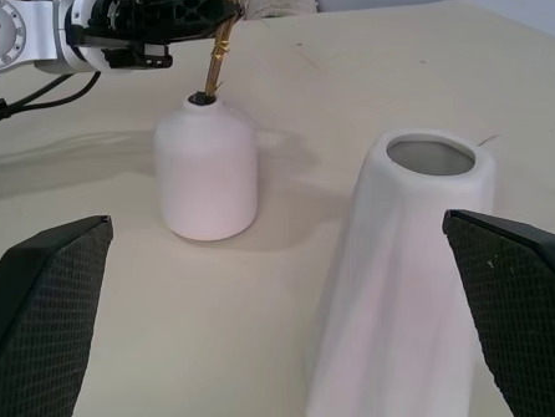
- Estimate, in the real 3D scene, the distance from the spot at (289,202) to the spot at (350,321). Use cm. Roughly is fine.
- 19 cm.
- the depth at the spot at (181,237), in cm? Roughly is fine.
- 35 cm.
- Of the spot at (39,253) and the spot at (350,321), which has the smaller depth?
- The spot at (39,253).
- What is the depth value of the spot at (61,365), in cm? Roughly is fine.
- 7 cm.
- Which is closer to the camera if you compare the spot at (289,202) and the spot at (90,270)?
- The spot at (90,270).
